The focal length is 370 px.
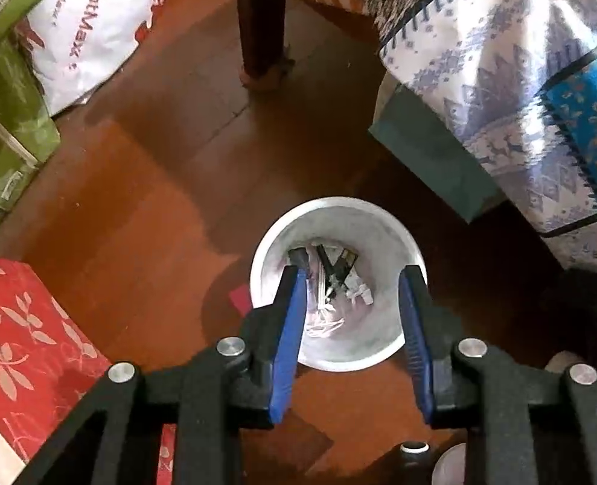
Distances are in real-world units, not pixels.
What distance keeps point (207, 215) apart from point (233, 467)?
55.0 cm

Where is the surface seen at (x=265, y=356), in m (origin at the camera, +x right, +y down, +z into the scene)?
(-0.008, 0.027, 0.085)

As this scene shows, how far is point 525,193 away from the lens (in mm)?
268

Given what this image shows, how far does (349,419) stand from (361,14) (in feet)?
1.82

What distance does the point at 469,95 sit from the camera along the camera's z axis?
23.5 cm

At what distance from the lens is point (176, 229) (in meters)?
0.58

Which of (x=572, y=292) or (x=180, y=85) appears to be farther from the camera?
(x=180, y=85)

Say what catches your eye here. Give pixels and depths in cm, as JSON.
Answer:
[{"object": "white round bin", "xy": [392, 242], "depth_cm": 42.2}, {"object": "white HotMax bag", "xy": [96, 25], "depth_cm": 50.5}, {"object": "patterned cloth", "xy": [567, 7], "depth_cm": 16.7}, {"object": "table leg", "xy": [262, 19], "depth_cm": 46.7}]

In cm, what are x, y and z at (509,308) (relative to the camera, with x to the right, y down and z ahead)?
(36.8, 13.1, 58.0)

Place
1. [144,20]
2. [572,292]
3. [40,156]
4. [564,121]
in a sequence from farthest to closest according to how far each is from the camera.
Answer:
[144,20] > [40,156] > [564,121] > [572,292]

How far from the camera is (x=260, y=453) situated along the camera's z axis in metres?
0.53

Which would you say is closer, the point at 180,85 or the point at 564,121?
the point at 564,121

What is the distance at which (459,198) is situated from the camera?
57.2 centimetres

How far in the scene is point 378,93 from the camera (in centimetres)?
63.4

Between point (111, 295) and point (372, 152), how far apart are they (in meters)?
0.51

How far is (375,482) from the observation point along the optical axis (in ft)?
1.74

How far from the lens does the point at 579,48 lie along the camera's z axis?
177 mm

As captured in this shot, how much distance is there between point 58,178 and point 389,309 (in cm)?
61.0
